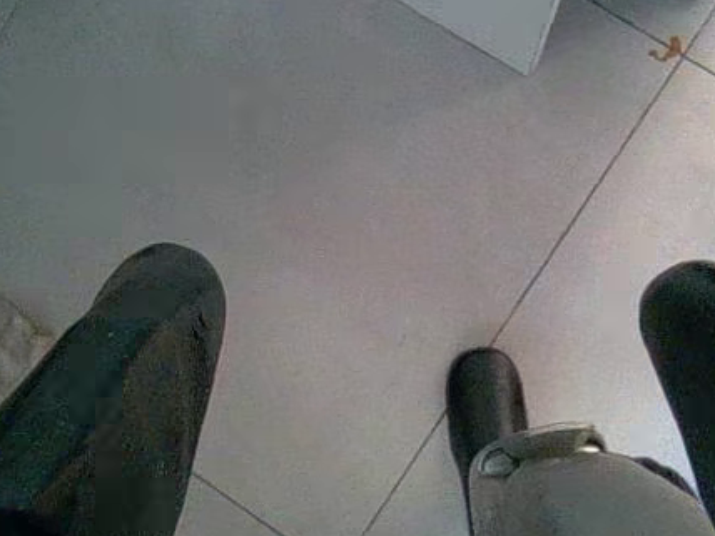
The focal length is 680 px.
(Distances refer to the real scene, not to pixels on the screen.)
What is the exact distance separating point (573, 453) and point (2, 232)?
60.2 cm

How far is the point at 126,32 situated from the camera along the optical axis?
2.179ft

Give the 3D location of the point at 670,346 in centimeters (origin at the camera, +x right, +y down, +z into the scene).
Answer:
(4.5, 1.1, 9.4)

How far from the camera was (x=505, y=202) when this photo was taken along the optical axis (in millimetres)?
604

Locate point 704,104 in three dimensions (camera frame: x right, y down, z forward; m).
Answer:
(0.305, -0.144, 0.575)

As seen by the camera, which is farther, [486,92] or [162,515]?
[486,92]

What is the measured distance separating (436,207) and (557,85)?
0.152 m

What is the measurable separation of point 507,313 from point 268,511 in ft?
0.970

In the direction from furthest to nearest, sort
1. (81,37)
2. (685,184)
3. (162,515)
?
(81,37)
(685,184)
(162,515)

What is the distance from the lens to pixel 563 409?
0.605 m

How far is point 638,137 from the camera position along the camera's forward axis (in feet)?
1.919

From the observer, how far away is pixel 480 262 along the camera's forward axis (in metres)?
0.611

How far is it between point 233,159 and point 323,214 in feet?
0.334

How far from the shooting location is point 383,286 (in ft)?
2.056

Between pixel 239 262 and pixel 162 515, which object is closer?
pixel 162 515

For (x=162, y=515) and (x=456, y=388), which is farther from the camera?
(x=456, y=388)

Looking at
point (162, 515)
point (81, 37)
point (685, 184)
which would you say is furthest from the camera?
point (81, 37)

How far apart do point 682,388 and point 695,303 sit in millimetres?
12

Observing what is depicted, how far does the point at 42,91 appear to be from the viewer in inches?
26.93

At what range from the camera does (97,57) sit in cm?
67.1

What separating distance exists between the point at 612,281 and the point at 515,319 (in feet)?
0.304

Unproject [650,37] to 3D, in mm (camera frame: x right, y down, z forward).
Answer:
(259, -203, 579)

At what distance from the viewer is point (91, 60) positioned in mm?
673
